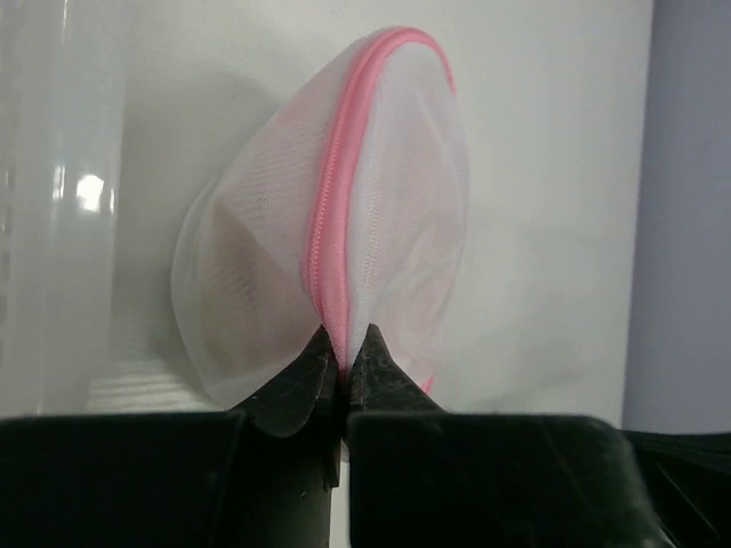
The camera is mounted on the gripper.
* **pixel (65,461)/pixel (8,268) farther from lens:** pixel (8,268)
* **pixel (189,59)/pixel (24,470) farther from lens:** pixel (189,59)
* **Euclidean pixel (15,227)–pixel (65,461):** 183 millimetres
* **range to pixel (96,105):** 186 millimetres
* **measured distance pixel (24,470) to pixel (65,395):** 187 millimetres
